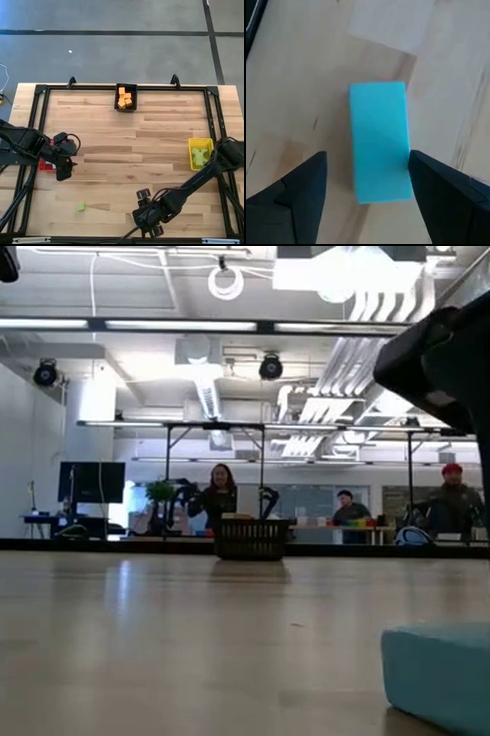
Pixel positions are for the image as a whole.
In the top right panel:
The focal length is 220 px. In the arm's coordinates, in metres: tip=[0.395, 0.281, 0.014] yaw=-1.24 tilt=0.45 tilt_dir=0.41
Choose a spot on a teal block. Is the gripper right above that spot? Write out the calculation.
Teal block: pixel (380, 141)
Where the gripper would land: (372, 160)
Offset right in the picture ≈ 0.004 m
Offset up in the picture ≈ 0.009 m
Picture right, in the arm's axes = (cos(yaw), sin(yaw)) = (cos(-1.24), sin(-1.24)) = (0.325, -0.946)
Picture up, in the arm's axes = (-sin(yaw), cos(yaw)) = (0.946, 0.325)
Move = offset right · picture right + offset up · picture up = 0.004 · (0.325, -0.946) + 0.009 · (0.946, 0.325) = (0.010, -0.001) m
Goal = tip + move = (0.395, 0.281) + (0.010, -0.001) = (0.405, 0.280) m
Length of the move = √(0.010² + (-0.001)²) = 0.010 m
Lined up (within 0.02 m)? 0.010 < 0.02, so yes
